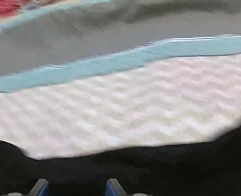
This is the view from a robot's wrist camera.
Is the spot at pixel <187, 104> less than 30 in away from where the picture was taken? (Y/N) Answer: Y.
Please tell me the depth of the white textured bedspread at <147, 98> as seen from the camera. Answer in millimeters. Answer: 365 mm.
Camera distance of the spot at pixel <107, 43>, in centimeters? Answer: 59.4 cm.
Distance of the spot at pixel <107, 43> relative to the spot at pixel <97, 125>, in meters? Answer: 0.302 m.
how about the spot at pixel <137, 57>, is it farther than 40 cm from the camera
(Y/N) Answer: Y.
